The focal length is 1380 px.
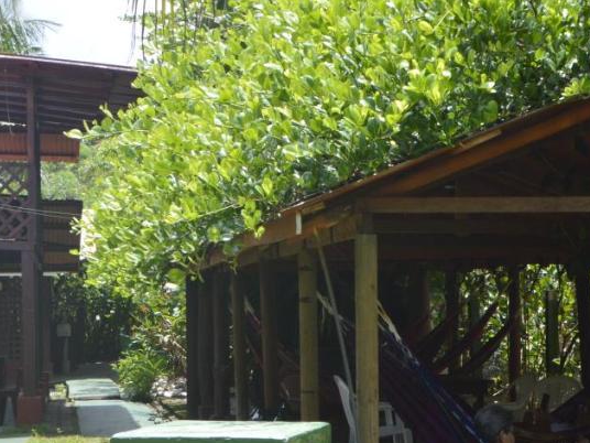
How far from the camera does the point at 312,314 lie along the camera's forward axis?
23.3ft

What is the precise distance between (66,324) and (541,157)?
61.4 feet

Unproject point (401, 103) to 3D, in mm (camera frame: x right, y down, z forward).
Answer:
(456, -508, 5940)

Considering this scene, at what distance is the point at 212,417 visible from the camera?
11.2 m

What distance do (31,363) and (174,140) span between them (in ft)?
21.4

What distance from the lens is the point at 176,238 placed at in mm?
8249

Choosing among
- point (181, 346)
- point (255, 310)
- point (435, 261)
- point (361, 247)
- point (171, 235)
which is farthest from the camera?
point (181, 346)

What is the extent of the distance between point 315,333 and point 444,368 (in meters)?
3.48

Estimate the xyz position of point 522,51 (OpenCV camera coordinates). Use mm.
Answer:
(1061, -794, 6463)

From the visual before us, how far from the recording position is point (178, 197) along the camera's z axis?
26.0 feet

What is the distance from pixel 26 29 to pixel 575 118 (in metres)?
21.1

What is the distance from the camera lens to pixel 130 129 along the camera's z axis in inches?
389

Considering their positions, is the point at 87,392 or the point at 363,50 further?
the point at 87,392

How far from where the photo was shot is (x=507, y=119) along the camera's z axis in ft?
20.4

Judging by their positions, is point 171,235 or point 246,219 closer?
point 246,219

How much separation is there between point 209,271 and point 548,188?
419 centimetres

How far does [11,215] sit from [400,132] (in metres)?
8.34

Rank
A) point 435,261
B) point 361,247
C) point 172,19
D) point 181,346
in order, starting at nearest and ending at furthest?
point 172,19 < point 361,247 < point 435,261 < point 181,346

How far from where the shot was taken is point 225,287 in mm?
11267

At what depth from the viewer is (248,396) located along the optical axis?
1050 centimetres

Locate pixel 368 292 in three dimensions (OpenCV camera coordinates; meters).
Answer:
(0.32, 0.31, 5.99)

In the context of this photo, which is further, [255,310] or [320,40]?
[255,310]

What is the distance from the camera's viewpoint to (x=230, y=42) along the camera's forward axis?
8.71m
